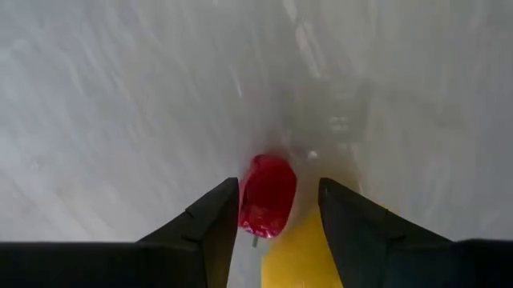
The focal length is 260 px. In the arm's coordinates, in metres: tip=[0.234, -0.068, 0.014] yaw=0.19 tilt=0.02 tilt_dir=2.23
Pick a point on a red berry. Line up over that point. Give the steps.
Red berry: at (267, 194)
Where the gripper would land: (281, 188)
Error right in the picture ≈ -0.007 m
Error up in the picture ≈ -0.003 m
Picture right, in the arm's axes = (cos(yaw), sin(yaw)) = (cos(0.19), sin(0.19)) = (0.982, 0.189)
Picture up, in the arm's axes = (-sin(yaw), cos(yaw)) = (-0.189, 0.982)
Move = error right × picture right + error up × picture up = -0.007 × (0.982, 0.189) + (-0.003) × (-0.189, 0.982) = (-0.006, -0.004) m
Goal = tip + move = (0.234, -0.068) + (-0.006, -0.004) = (0.228, -0.072) m
Distance to move = √((-0.006)² + (-0.004)²) = 0.007 m
Lined up before moving (within 0.02 m)? 0.007 < 0.02, so yes
